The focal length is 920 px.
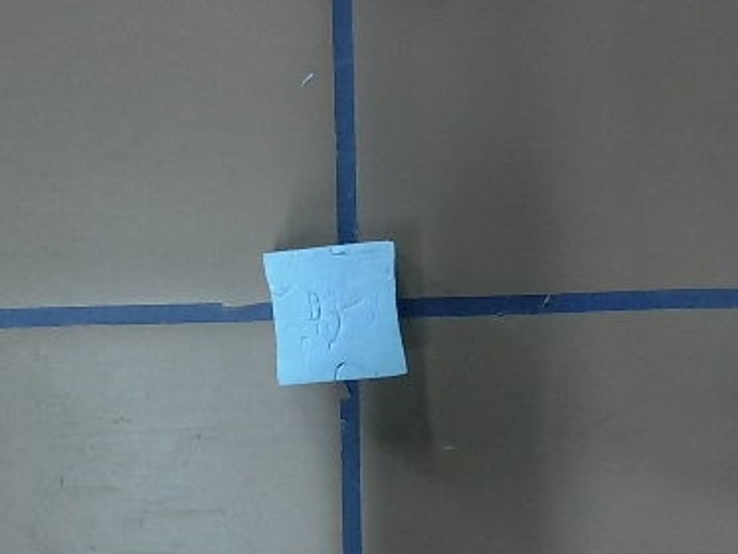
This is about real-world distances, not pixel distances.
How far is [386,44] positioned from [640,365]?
0.207 metres

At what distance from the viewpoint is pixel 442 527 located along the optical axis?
1.576 feet

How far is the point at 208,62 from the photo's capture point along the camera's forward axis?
460 millimetres

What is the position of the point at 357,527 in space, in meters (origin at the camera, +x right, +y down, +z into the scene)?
(-0.006, 0.133, 0.478)

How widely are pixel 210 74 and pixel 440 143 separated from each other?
119mm

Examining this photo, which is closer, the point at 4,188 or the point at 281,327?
the point at 281,327

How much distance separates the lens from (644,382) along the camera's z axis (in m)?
0.481

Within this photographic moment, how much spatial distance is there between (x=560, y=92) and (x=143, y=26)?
208 millimetres

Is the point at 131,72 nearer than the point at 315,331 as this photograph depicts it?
No

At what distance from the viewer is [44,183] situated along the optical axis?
0.459m

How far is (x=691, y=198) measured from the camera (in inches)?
18.73

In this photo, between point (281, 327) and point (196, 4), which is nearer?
point (281, 327)

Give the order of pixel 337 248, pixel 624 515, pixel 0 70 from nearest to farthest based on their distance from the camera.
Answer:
1. pixel 337 248
2. pixel 0 70
3. pixel 624 515

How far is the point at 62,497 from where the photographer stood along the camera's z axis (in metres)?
0.469

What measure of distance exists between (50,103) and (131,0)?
0.210ft

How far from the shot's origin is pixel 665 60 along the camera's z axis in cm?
47.1

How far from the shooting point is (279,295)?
16.18 inches

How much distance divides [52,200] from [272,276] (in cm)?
13.2

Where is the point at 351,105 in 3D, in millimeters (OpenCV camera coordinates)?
(-9, -84, 464)

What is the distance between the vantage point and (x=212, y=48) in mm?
459

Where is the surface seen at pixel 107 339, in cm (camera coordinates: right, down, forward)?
(-13.4, 3.2, 46.5)

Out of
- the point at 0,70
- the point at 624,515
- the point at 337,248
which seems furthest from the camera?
the point at 624,515

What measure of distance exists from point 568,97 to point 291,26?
14.1 cm
